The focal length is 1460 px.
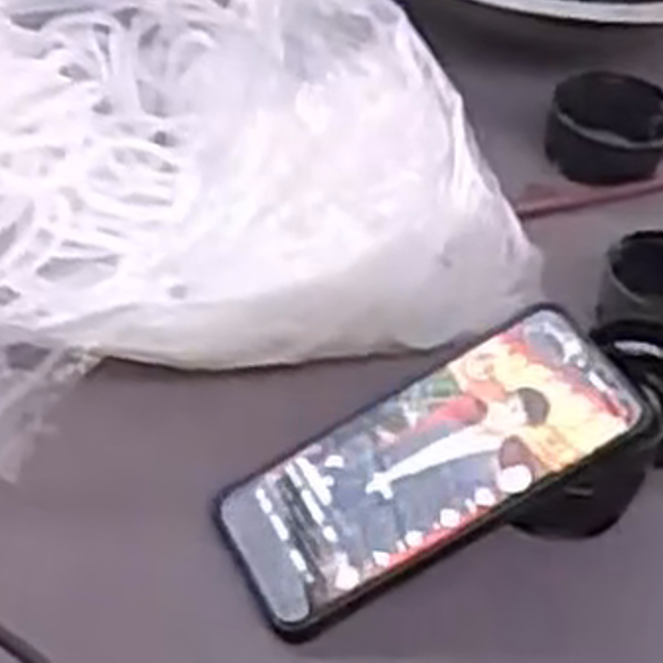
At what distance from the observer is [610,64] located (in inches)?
33.74

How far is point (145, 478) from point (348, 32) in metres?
0.20

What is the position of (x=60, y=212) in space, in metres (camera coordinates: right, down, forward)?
(-0.122, -0.054, 0.650)

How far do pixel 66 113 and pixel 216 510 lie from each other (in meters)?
0.22

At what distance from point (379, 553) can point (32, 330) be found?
16.1 cm

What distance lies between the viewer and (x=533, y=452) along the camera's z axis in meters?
0.54

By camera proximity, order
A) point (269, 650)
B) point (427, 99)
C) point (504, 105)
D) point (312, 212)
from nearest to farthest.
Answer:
point (269, 650) < point (312, 212) < point (427, 99) < point (504, 105)

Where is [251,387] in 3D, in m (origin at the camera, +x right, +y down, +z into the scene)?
(-0.034, 0.024, 0.615)

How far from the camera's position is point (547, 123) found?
2.691ft

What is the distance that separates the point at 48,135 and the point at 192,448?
0.580 feet

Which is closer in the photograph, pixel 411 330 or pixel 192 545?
pixel 192 545

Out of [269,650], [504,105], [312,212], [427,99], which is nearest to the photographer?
[269,650]

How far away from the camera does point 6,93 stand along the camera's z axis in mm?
696

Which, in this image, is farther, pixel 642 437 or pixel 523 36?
pixel 523 36

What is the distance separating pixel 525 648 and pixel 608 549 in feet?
0.23

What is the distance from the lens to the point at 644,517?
0.61 meters

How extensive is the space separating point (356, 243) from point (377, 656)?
0.553ft

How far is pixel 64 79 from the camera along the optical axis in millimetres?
701

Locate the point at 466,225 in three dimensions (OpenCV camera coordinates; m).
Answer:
(0.058, -0.045, 0.642)

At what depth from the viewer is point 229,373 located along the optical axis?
620 millimetres

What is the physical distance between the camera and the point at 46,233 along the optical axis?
2.089ft

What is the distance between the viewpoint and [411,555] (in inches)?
20.93
